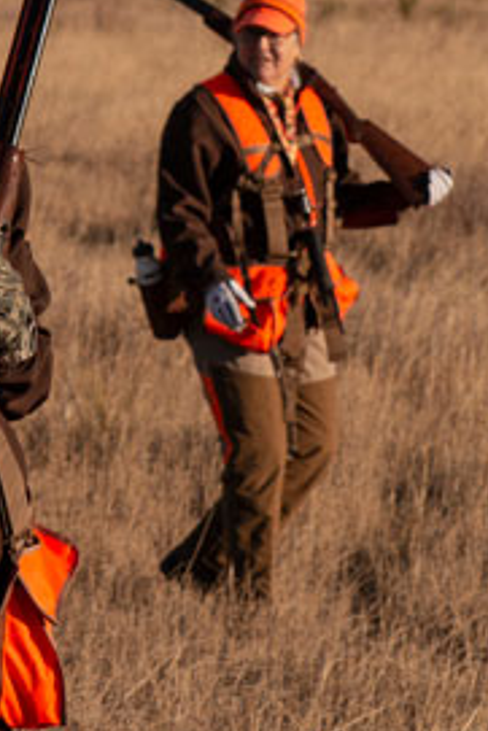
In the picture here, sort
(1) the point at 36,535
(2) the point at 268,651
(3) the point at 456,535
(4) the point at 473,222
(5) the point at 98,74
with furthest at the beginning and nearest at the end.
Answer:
(5) the point at 98,74 > (4) the point at 473,222 > (3) the point at 456,535 > (2) the point at 268,651 > (1) the point at 36,535

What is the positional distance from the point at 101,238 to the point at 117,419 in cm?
813

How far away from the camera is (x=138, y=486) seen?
13116mm

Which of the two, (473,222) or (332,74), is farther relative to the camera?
(332,74)

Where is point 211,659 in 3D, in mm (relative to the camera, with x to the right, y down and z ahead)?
(-87, 783, 9948)

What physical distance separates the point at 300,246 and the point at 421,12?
42375 mm

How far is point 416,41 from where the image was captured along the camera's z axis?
142ft

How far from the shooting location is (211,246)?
10.6 meters

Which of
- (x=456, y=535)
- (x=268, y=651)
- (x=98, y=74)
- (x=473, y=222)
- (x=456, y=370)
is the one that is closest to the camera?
(x=268, y=651)

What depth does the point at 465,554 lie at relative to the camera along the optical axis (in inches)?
483

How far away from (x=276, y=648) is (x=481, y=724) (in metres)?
1.47

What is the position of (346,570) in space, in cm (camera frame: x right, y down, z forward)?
(33, 67, 1218)

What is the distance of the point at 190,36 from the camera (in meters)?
45.5

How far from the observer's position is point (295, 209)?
11.0 meters

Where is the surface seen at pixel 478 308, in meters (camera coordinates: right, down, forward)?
(1.16, -0.28, 18.47)

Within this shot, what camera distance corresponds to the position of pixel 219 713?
9319 mm

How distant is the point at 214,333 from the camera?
10900 mm

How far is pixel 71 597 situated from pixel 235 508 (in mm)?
568

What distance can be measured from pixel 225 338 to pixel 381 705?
181 centimetres

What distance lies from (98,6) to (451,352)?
35.5 m

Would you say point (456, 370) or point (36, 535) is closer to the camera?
point (36, 535)

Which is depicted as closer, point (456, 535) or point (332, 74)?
point (456, 535)

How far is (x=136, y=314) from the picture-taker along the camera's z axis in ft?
59.7
